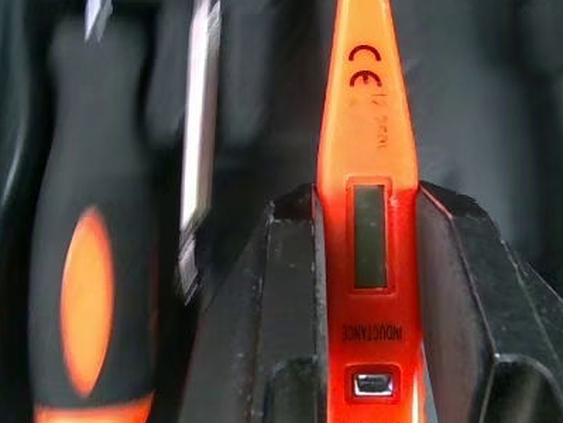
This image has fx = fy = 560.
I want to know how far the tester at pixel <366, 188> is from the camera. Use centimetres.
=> 8.9 centimetres.
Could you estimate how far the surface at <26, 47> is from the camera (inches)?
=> 4.3 inches.
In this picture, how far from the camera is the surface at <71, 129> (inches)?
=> 4.3 inches.
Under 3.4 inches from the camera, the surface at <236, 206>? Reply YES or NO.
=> NO.
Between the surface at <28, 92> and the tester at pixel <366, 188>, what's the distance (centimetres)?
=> 6.9 centimetres.
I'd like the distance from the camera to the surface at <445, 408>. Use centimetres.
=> 7.4 centimetres.
